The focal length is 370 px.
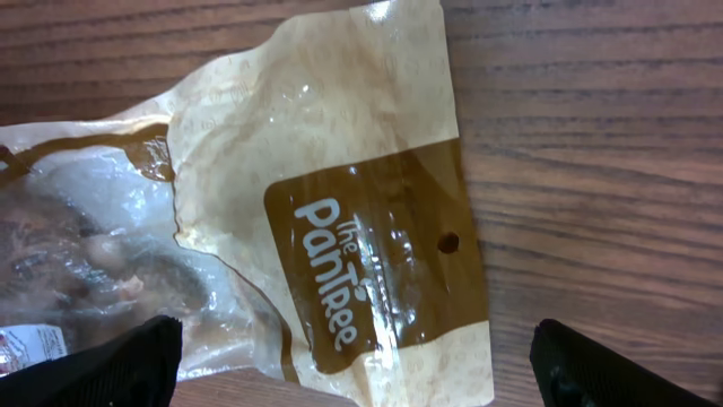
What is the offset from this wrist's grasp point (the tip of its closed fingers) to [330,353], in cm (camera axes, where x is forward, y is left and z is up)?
(3.0, 0.9, -1.7)

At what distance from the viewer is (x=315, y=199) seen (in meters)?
0.11

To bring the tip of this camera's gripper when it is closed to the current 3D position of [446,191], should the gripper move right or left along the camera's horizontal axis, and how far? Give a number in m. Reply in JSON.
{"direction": "right", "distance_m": 0.030}

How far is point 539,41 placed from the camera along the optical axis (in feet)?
0.36

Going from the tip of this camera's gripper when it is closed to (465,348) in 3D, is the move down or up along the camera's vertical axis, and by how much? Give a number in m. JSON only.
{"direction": "down", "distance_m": 0.021}

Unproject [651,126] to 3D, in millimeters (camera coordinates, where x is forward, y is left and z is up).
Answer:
(113, -91, 24)

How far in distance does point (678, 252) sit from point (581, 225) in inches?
1.35

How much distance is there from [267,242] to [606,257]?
0.391 feet

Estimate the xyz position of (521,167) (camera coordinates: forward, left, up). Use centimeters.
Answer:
(12.4, -5.5, 1.2)

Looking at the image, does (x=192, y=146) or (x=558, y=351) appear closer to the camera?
(x=558, y=351)

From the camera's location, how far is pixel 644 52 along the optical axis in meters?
0.11

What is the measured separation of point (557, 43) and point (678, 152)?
5.2 centimetres

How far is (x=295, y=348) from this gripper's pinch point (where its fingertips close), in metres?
0.04

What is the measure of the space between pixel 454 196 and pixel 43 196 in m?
0.16

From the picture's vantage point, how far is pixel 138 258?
0.15 meters

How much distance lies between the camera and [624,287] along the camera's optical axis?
134 millimetres

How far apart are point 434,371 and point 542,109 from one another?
0.10 m

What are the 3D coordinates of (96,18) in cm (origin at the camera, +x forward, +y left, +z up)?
(12.8, 9.2, 6.4)

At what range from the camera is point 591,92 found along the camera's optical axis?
0.368 ft

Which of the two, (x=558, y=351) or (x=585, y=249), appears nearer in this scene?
(x=558, y=351)

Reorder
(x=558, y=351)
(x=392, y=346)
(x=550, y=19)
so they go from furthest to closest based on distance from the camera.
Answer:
1. (x=392, y=346)
2. (x=550, y=19)
3. (x=558, y=351)

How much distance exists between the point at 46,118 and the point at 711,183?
24.2 cm

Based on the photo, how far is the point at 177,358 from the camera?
0.10 m

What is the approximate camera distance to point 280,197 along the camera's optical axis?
0.359 ft

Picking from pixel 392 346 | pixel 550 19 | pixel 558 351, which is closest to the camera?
pixel 558 351

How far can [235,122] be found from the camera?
0.11 metres

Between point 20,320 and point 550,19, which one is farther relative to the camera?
point 20,320
